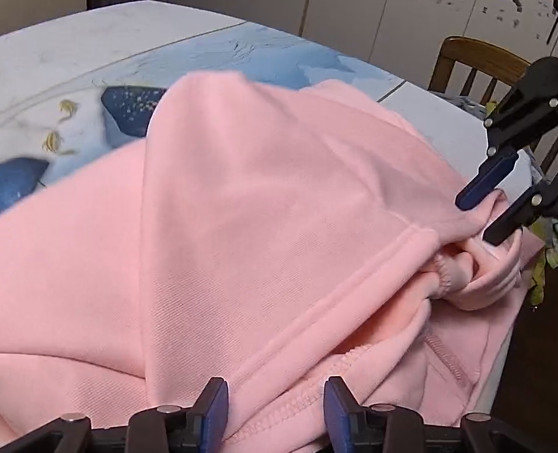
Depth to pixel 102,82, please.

17.8in

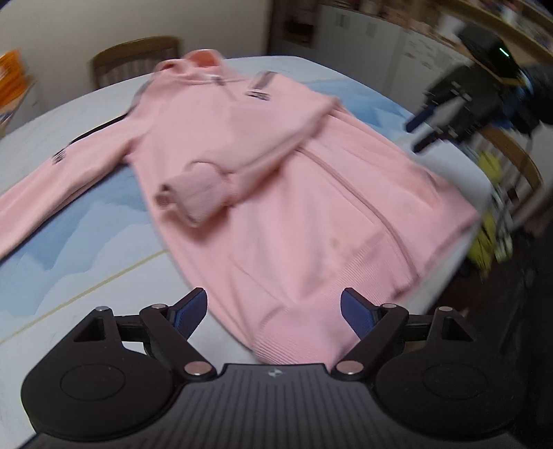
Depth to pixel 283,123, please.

13.4in

